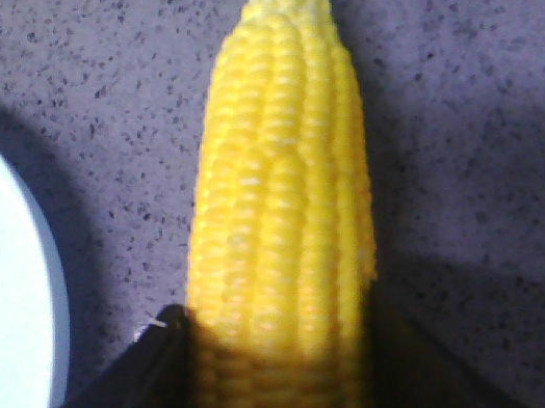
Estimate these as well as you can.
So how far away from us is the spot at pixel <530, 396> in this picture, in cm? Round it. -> 13 centimetres.
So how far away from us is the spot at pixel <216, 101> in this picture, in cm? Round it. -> 12 centimetres.
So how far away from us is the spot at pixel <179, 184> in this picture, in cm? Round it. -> 17 centimetres.
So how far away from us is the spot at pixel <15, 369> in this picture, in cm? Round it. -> 16 centimetres.
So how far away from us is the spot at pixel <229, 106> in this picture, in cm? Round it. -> 12 centimetres.
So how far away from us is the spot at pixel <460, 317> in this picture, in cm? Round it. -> 14 centimetres.
